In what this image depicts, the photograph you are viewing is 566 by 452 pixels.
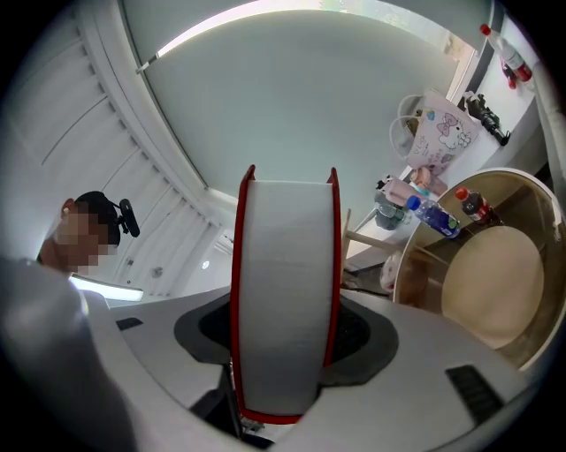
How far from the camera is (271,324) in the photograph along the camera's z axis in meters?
0.072

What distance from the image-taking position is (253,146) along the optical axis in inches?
35.63

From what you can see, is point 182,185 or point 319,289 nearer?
point 319,289

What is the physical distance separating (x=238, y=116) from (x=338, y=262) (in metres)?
1.019

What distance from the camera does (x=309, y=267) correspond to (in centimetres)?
7.9

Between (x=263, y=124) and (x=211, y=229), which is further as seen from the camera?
(x=211, y=229)

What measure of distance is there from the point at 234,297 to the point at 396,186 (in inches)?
28.00

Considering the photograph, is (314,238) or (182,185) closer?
(314,238)

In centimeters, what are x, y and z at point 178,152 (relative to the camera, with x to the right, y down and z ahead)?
(-122.4, -82.9, 123.5)

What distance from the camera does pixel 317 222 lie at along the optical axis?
85 mm

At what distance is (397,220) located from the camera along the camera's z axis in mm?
611

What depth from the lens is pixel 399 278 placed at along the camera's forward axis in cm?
47.9

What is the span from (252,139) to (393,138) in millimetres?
852

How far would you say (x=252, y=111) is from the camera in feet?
2.171

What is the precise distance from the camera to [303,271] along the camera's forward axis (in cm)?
7.9

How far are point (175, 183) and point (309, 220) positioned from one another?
7.042 feet

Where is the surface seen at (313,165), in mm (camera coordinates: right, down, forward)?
(204, -379, 836)

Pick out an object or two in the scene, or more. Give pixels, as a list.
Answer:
- seat (491, 290)
